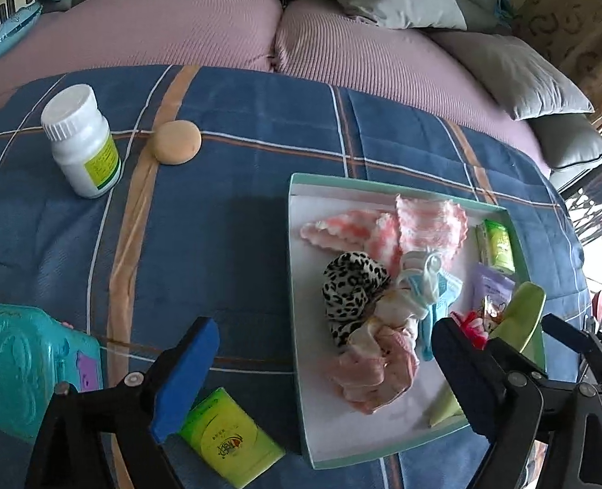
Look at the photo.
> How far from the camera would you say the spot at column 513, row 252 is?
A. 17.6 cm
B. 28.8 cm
B. 28.8 cm
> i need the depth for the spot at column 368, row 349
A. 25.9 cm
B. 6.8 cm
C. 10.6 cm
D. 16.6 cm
D. 16.6 cm
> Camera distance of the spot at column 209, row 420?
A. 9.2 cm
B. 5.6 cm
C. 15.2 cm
C. 15.2 cm
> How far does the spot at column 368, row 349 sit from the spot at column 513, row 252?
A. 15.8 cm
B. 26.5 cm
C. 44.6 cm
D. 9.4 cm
B. 26.5 cm
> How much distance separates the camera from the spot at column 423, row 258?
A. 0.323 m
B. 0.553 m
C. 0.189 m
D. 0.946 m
C. 0.189 m
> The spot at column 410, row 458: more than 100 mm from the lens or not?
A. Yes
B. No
A. Yes
